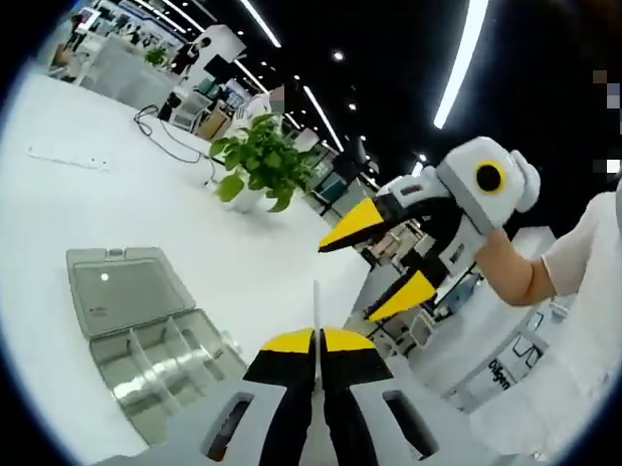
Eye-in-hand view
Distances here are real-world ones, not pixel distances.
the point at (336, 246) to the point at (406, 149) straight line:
4862 mm.
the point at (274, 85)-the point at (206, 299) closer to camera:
The point at (206, 299).
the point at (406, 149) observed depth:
4103 mm.
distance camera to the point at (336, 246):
139 mm.
